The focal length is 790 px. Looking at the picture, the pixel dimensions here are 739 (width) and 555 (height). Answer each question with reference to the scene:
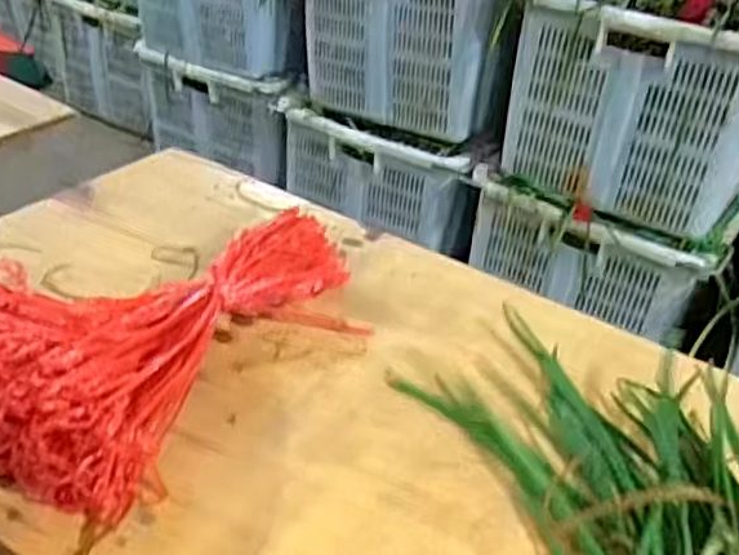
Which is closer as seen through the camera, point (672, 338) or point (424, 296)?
point (424, 296)

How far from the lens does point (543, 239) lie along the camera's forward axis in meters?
1.54

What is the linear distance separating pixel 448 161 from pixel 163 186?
0.95m

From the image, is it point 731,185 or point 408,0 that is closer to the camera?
point 731,185

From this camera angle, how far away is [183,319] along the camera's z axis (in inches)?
22.07

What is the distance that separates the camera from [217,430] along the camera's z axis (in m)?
0.53

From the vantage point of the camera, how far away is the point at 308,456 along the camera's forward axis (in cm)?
52.6

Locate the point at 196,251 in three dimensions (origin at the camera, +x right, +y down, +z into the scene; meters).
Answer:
(-0.161, -0.025, 0.735)

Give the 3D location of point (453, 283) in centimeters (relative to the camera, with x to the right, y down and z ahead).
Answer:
(7.6, 0.5, 72.2)

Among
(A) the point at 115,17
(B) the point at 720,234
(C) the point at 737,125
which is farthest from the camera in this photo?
(A) the point at 115,17

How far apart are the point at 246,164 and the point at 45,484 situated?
5.447 feet

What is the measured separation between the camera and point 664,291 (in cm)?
149.9

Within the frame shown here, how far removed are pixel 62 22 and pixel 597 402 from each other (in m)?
2.53

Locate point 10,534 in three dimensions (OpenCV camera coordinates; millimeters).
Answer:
(-208, 150, 454)

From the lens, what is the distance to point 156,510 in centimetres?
47.2

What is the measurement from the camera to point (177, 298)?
57.8 centimetres

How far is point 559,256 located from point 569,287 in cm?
7.0

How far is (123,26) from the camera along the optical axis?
237.9 centimetres

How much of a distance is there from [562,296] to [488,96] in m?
0.43

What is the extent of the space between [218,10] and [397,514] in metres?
1.67

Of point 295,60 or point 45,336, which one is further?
point 295,60

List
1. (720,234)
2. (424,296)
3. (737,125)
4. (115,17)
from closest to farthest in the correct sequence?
(424,296)
(737,125)
(720,234)
(115,17)

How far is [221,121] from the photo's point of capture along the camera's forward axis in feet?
6.83
